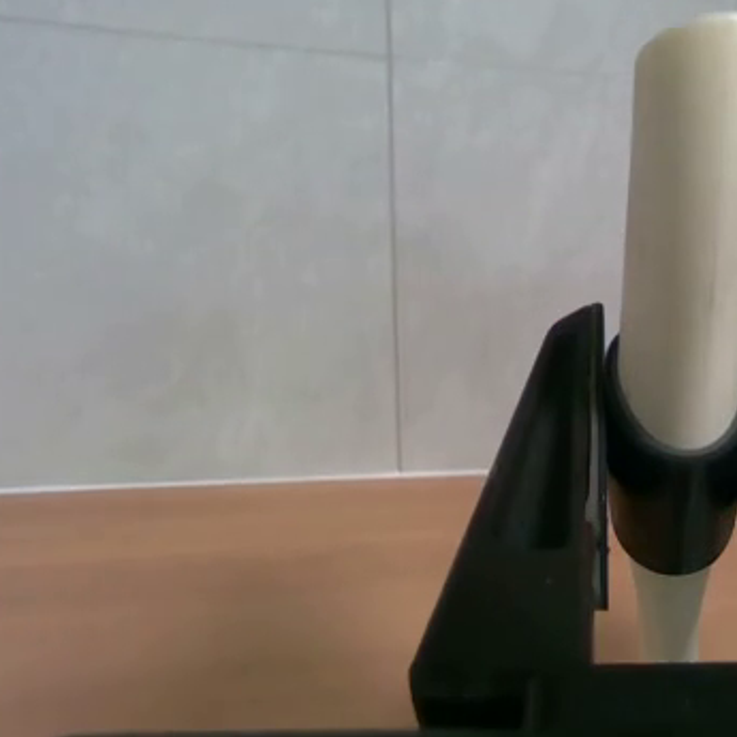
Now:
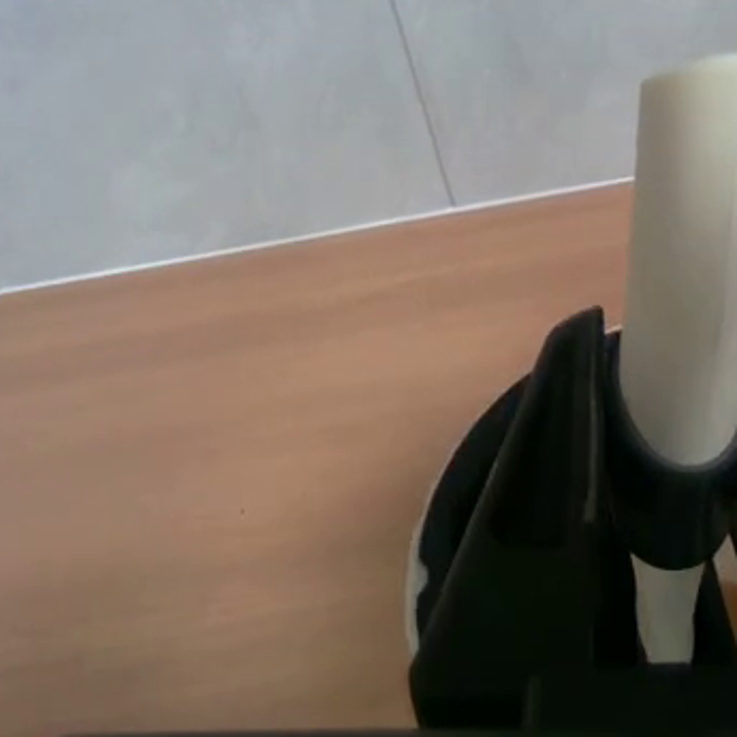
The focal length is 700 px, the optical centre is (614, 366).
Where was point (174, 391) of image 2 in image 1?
[107, 635]
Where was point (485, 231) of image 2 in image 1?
[428, 502]
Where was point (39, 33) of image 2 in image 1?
[78, 287]
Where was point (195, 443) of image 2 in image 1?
[125, 696]
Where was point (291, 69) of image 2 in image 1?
[291, 345]
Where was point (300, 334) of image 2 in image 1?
[244, 586]
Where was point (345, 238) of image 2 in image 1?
[296, 488]
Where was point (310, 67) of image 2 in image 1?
[309, 346]
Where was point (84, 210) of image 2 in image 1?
[45, 426]
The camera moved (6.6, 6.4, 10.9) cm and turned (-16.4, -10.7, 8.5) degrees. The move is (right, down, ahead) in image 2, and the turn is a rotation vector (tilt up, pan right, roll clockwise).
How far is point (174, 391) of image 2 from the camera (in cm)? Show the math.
In image 1: (107, 635)
Lens distortion: too large to triangulate
Depth ≈ 48.3 cm
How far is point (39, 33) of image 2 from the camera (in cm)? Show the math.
In image 1: (78, 287)
Lens distortion: too large to triangulate
Depth ≈ 49.6 cm
